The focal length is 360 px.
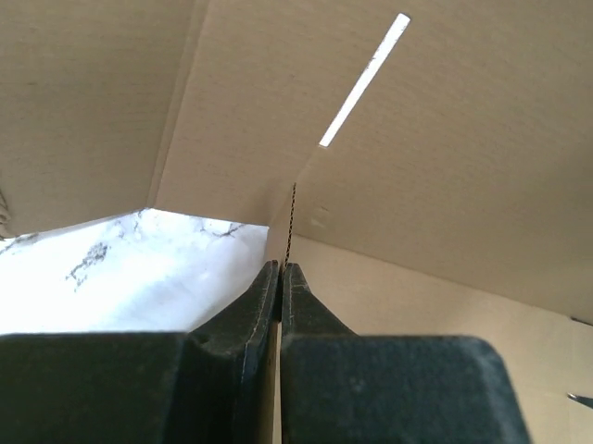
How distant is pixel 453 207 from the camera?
0.609ft

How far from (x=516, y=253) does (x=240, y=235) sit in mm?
165

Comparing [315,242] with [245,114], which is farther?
[315,242]

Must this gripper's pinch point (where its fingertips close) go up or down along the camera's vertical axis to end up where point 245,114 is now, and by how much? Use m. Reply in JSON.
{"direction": "up", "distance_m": 0.063}

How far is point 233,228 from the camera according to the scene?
0.629ft

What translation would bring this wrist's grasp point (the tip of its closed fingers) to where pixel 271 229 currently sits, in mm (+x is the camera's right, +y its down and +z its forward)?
(-9, -17, 46)

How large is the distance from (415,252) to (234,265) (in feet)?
0.350

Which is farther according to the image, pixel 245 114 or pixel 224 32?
pixel 245 114

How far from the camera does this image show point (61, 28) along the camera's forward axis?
0.095 metres

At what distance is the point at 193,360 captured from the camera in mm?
38

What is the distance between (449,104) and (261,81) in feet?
0.238

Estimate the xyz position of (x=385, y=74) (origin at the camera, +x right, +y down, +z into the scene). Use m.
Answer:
(0.032, -0.055, 0.131)

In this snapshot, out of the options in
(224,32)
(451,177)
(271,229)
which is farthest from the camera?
(271,229)

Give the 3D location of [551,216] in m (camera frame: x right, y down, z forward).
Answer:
(0.135, -0.005, 0.191)

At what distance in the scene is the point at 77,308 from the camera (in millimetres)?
152

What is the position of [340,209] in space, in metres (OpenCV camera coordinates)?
(0.021, -0.009, 0.188)

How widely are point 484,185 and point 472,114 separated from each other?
4.4cm

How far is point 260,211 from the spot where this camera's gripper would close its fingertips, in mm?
49

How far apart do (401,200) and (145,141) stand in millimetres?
120

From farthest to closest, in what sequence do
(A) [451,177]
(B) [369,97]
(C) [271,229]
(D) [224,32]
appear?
(C) [271,229] → (A) [451,177] → (B) [369,97] → (D) [224,32]

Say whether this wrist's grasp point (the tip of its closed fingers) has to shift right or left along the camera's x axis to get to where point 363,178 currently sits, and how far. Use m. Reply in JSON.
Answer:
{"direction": "right", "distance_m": 0.037}

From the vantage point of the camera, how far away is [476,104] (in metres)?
0.139

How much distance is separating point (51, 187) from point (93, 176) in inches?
0.57

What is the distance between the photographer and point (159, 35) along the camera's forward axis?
0.111m

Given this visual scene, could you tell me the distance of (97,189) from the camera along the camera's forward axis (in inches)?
5.80

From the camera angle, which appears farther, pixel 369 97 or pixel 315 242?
pixel 315 242

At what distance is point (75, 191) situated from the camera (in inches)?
5.56
